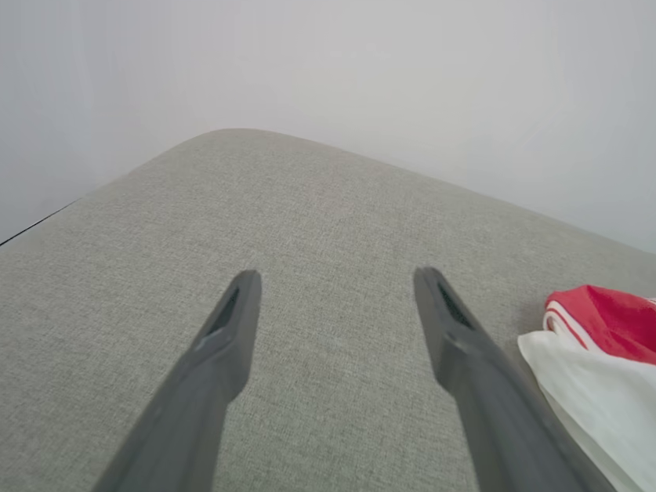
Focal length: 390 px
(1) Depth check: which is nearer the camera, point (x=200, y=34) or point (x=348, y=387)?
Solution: point (x=348, y=387)
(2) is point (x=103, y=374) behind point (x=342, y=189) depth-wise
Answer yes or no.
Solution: No.
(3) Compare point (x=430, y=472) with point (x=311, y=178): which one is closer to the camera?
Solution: point (x=430, y=472)
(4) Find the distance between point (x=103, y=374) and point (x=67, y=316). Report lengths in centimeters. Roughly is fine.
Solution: 5
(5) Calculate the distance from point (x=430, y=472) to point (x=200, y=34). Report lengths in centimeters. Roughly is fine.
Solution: 65
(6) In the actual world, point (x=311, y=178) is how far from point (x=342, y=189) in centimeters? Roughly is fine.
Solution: 4
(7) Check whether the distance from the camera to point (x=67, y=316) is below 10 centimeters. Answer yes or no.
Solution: No.
